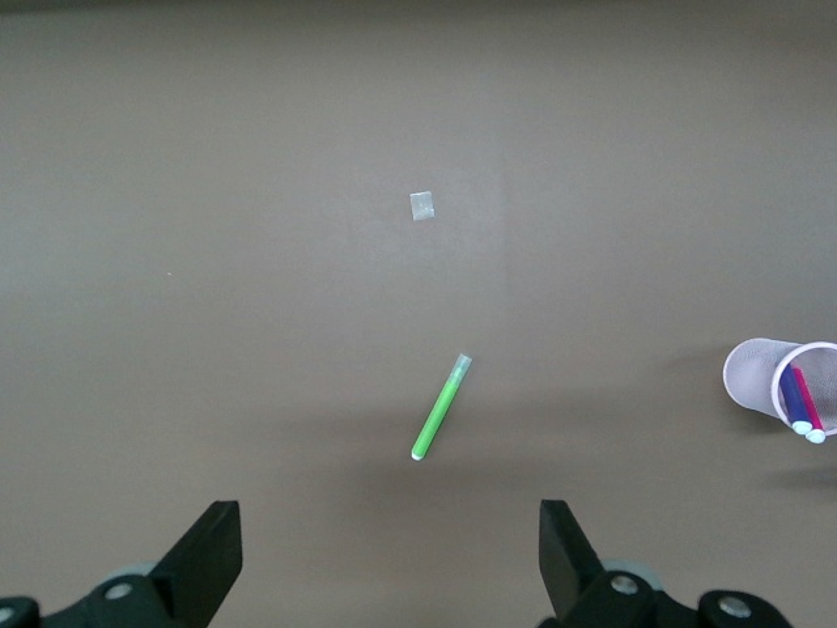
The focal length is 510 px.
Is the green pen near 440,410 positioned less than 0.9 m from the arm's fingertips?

yes

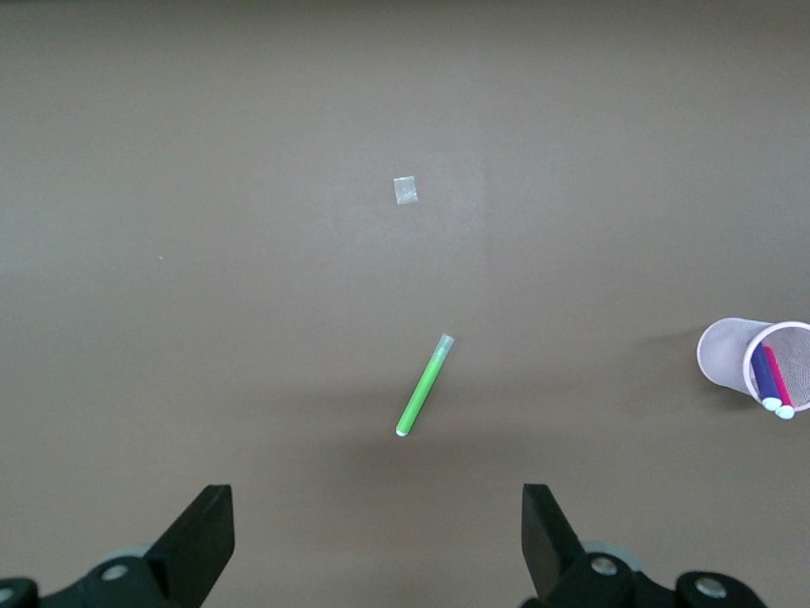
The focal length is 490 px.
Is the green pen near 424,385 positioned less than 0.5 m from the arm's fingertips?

yes

